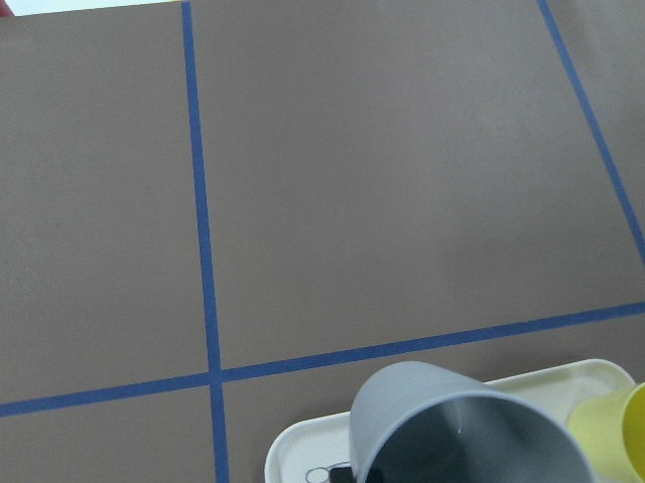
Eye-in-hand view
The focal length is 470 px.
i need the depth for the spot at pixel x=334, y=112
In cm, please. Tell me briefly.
The spot at pixel x=334, y=112 lies at roughly 46.9 cm from the camera.
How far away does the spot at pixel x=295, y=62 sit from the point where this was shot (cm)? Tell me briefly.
From where the picture was taken, the spot at pixel x=295, y=62 is about 48.7 cm away.
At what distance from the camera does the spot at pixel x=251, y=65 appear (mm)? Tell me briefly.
Seen from the camera, the spot at pixel x=251, y=65 lies at a depth of 482 mm.
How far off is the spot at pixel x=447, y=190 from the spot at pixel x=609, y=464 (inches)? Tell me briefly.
The spot at pixel x=609, y=464 and the spot at pixel x=447, y=190 are 9.9 in apart.
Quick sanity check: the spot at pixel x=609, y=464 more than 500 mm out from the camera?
No.
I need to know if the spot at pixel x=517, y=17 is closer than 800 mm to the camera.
Yes.
